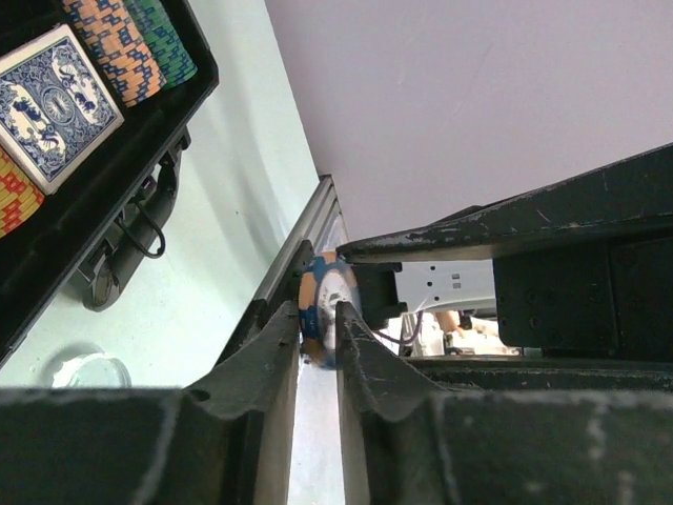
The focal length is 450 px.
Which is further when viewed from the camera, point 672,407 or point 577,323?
point 577,323

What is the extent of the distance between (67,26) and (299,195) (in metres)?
0.431

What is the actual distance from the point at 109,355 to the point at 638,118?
2.522ft

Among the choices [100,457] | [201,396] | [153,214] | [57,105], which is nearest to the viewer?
[100,457]

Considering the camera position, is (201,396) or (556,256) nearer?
(201,396)

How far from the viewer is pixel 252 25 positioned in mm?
602

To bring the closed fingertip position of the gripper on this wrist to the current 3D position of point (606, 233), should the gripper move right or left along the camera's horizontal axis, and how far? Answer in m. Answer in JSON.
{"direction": "right", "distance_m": 0.085}

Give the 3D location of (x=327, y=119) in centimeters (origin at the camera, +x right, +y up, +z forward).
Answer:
(-1.6, 22.9, 77.7)

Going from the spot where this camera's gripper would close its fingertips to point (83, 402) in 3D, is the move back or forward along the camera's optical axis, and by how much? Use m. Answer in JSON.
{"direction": "back", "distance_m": 0.116}

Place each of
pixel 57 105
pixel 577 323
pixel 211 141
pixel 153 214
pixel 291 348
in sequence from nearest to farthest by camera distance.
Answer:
pixel 291 348 → pixel 577 323 → pixel 57 105 → pixel 153 214 → pixel 211 141

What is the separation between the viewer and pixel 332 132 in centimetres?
78.9

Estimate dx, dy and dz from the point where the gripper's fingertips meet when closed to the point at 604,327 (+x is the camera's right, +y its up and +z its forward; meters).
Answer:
(0.097, -0.006, 0.006)

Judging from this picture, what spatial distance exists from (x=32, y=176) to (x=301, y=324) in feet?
0.631

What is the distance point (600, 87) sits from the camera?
675 millimetres

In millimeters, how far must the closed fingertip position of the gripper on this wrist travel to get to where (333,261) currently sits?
17

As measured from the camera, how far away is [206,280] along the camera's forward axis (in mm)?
425

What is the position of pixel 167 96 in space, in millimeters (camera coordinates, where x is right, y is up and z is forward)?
(-129, 119, 339)

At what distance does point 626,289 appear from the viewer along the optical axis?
5.87 inches

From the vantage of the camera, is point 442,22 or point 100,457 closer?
point 100,457

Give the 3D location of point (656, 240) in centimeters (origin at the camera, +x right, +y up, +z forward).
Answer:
(9.9, 0.4, 14.2)

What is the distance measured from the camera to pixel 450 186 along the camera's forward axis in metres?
0.804

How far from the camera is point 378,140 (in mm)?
783

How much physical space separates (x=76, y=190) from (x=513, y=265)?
0.232 meters

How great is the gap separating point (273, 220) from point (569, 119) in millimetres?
485

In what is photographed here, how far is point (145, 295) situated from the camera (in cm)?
34.3

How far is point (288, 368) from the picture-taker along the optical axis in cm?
9.5
